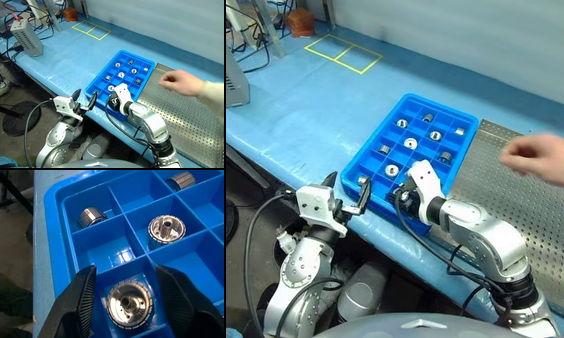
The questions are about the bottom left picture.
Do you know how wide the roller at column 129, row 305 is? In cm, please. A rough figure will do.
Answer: about 4 cm
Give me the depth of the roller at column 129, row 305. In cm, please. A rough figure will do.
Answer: about 11 cm
